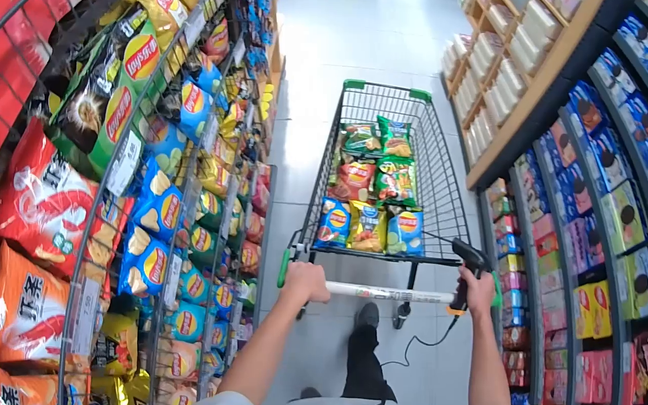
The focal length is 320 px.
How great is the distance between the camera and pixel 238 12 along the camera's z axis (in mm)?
895

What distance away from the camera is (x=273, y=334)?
47.6cm

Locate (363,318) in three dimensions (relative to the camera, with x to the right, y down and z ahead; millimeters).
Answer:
(190, 564, 1446)

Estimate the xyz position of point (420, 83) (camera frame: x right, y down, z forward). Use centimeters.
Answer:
(77.7, -95.4, 231.1)

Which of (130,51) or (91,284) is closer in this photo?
(91,284)

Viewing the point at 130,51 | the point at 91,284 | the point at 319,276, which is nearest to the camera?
the point at 91,284

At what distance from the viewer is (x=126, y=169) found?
1.231 ft

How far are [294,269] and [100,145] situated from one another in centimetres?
43.3

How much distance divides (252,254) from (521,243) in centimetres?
139.2

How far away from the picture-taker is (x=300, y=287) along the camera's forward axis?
0.566m

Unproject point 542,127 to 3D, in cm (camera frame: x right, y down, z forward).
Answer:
(106.3, -36.5, 122.3)

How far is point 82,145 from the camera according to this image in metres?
0.296

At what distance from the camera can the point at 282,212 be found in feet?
5.688

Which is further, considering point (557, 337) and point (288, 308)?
point (557, 337)

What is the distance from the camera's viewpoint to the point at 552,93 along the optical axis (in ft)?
3.449

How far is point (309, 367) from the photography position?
1.375 m

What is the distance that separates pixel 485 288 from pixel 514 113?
1.163 m

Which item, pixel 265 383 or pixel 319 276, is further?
pixel 319 276

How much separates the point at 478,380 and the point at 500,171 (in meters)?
1.466

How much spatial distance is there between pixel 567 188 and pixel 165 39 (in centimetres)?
149.6

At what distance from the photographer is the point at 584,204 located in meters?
0.941

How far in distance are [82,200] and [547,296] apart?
1641 millimetres

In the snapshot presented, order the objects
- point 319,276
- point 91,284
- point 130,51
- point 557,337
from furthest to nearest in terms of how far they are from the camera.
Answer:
point 557,337 > point 319,276 > point 130,51 > point 91,284
